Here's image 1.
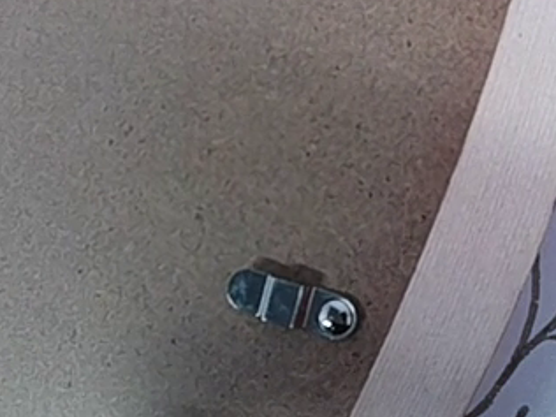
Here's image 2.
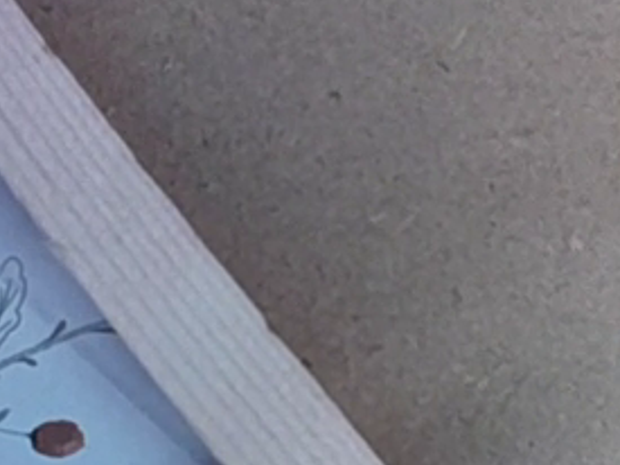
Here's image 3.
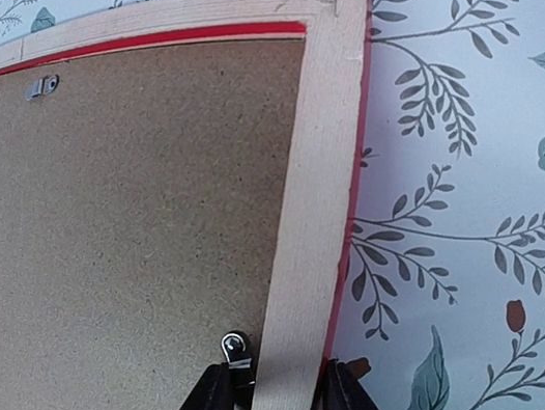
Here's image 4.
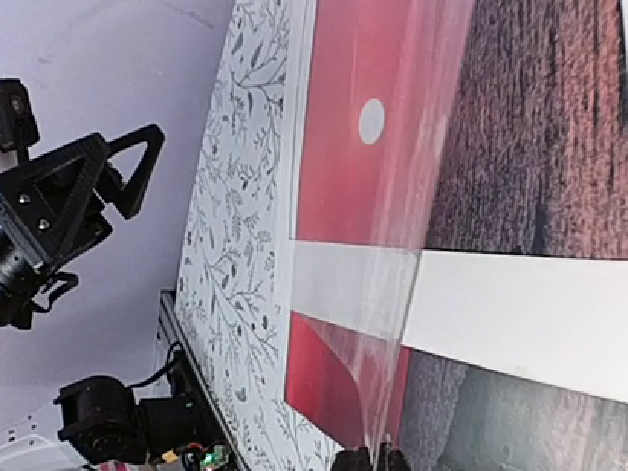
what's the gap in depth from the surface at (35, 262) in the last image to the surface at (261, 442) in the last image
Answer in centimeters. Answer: roughly 12 cm
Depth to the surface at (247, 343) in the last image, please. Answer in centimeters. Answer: roughly 45 cm
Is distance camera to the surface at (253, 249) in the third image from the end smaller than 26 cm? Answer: yes
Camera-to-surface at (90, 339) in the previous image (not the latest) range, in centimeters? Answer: roughly 11 cm
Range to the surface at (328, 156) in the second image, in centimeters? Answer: roughly 11 cm
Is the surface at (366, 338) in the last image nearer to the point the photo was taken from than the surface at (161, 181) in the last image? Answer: yes
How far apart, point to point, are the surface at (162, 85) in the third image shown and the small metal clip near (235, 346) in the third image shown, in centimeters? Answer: roughly 9 cm
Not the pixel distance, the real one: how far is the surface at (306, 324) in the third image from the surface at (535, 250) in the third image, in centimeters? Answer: roughly 7 cm
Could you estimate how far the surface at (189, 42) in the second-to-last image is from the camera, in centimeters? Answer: roughly 11 cm
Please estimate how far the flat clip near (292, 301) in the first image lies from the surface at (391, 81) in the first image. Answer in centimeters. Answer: roughly 4 cm
